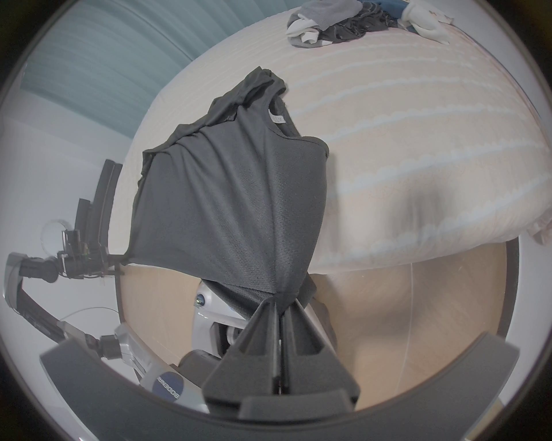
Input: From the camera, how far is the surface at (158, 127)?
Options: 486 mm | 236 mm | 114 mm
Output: 486 mm
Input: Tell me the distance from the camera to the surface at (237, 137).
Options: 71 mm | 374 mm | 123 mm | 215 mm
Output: 215 mm
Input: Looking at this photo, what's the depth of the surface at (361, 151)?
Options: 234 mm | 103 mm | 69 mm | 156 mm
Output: 156 mm
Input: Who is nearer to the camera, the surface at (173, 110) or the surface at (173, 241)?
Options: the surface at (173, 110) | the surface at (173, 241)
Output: the surface at (173, 241)
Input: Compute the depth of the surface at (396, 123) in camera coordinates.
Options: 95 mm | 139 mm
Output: 139 mm
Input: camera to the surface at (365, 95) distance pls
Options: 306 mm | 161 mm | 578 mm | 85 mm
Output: 161 mm
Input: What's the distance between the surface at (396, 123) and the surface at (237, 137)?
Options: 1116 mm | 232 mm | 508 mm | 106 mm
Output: 232 mm
